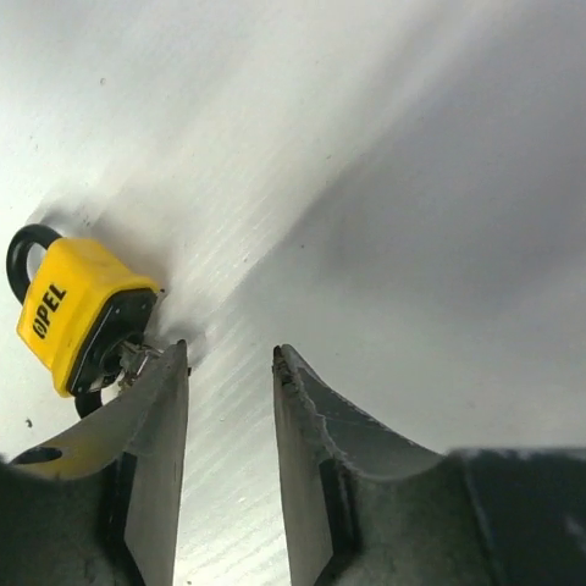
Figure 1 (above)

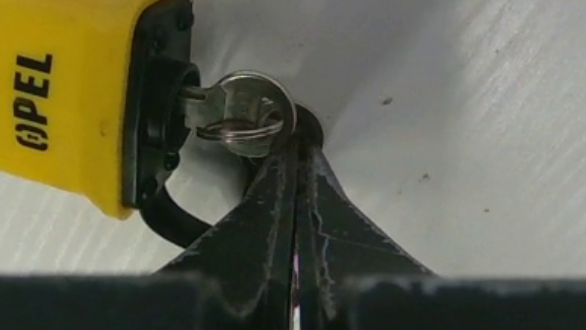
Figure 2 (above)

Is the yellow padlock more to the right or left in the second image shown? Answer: left
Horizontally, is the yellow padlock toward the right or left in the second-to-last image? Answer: left
